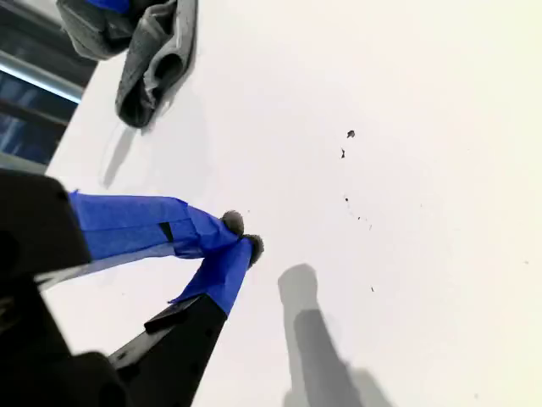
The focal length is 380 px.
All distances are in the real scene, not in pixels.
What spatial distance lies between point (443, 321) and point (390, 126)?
0.068m

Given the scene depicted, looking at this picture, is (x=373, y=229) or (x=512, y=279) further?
(x=373, y=229)

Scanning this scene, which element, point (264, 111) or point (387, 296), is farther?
point (264, 111)

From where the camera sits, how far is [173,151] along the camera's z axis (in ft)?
0.905

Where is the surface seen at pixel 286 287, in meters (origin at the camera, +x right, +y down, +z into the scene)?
(0.005, 0.034, 0.151)

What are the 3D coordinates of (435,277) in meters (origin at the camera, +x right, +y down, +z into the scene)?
(0.046, 0.021, 0.110)

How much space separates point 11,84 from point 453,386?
3.185 m

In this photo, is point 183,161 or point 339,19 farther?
point 183,161

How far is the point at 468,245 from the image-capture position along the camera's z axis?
0.106 metres

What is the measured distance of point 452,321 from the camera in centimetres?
10.3

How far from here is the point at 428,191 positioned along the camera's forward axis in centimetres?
12.0

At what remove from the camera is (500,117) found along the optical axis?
0.111 metres

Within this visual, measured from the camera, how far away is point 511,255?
9.8 centimetres

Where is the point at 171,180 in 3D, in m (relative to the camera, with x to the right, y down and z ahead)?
(-0.070, -0.016, 0.263)

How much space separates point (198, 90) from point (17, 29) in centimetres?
295.7

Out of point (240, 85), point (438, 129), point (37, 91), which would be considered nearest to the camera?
point (438, 129)

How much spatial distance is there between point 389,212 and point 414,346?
42 mm

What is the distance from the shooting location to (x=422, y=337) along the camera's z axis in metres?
0.108

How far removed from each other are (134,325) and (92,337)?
0.197 ft

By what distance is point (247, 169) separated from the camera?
0.645ft

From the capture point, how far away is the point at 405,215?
0.403 ft

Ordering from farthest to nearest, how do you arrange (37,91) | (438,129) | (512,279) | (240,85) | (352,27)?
(37,91) > (240,85) > (352,27) > (438,129) > (512,279)

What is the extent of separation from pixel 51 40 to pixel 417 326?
3.216m
